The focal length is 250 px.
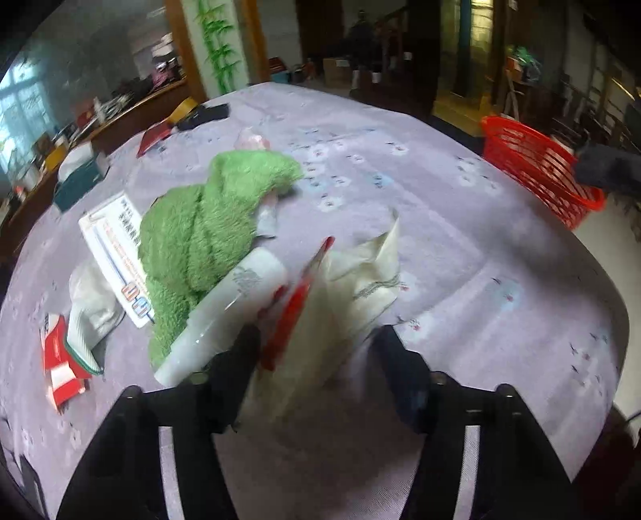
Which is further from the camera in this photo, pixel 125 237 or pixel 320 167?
pixel 320 167

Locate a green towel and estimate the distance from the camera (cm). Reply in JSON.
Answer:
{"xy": [208, 231], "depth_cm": 12.3}

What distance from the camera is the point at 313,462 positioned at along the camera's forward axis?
0.298 feet

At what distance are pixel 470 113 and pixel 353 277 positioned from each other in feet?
6.648

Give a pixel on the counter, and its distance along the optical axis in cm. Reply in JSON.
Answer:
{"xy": [480, 259], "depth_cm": 14.3}

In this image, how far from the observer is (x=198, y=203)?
120mm

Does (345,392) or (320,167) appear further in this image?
(320,167)

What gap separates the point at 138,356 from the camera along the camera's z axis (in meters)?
0.131

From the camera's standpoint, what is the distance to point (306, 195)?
203 mm

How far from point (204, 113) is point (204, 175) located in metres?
0.254

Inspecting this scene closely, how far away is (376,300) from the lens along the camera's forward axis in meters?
0.121

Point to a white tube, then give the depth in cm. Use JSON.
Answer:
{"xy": [224, 316], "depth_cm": 11.4}

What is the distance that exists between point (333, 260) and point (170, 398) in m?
0.092

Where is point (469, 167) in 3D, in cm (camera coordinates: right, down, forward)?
(15.0, -9.9, 19.7)

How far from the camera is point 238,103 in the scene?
1.435 feet

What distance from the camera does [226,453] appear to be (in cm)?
9.5

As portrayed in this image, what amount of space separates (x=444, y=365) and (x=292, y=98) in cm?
48.8

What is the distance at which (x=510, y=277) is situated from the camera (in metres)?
0.130

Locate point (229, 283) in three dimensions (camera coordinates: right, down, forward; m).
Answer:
(-0.045, 0.009, 0.120)

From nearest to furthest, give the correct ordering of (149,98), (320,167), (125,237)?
(125,237)
(320,167)
(149,98)
